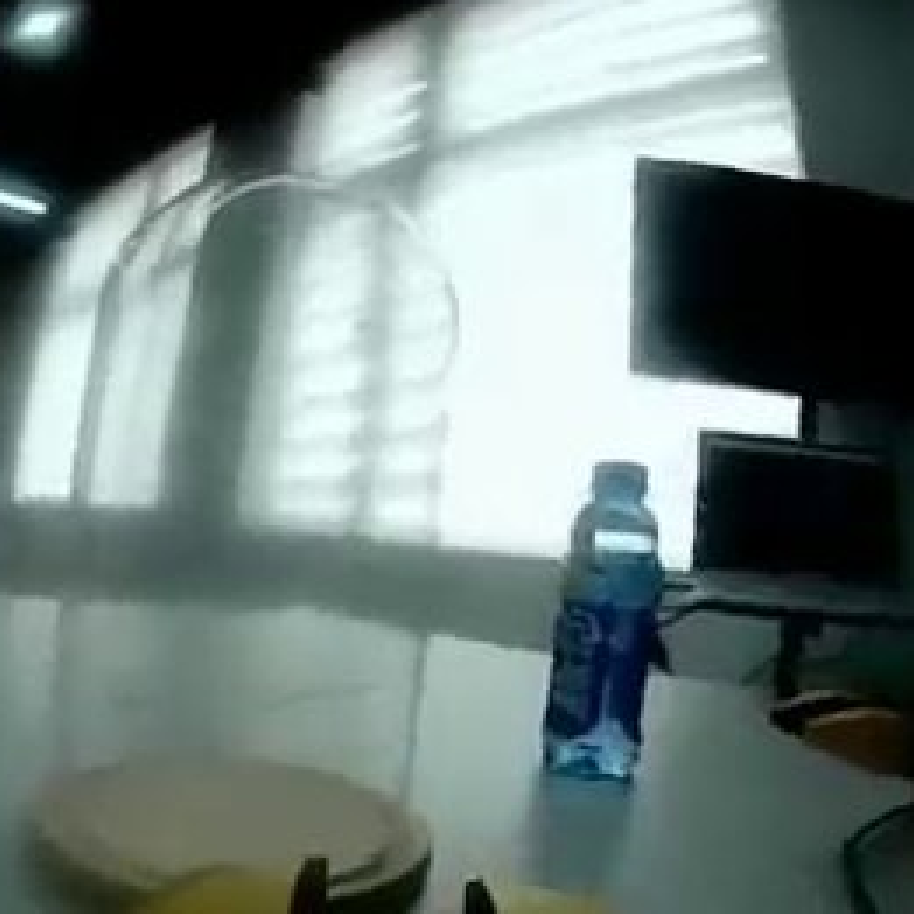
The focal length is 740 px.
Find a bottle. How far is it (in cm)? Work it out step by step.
Position in the image: (614, 576)
Endpoints: (560, 614), (654, 626)
Size in the image = √((654 - 560)² + (626 - 614)²) = 95 px
True size ≈ 6.4 cm
Distance from the camera = focal length × true size / size in the image = 740 × 6.4 / 95 = 49.9 cm
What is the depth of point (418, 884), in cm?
27.2
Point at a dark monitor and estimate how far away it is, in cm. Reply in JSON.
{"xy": [831, 295], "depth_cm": 103.3}
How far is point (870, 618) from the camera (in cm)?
81.6
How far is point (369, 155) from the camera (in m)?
2.262
